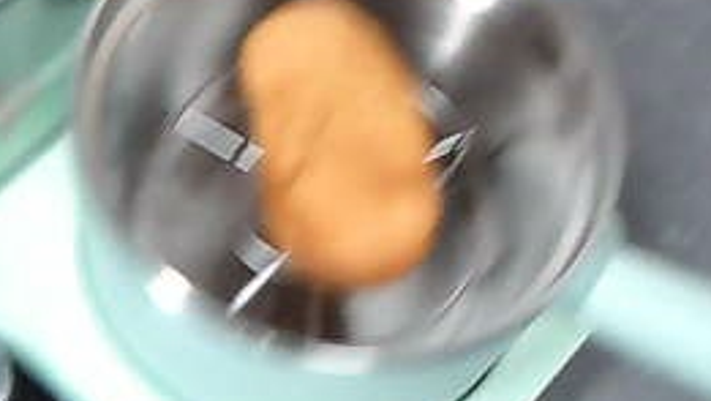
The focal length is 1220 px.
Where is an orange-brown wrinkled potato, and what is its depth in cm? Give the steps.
Location: (339, 170)
Edges: (256, 158), (433, 125)
Apparent size = √((433 − 256)² + (158 − 125)²) = 180 px
True size ≈ 5.1 cm
Distance from the camera = focal length × true size / apparent size = 1220 × 5.1 / 180 = 34.6 cm
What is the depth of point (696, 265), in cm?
49.9
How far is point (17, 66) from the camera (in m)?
0.399
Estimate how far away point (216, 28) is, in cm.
38.0
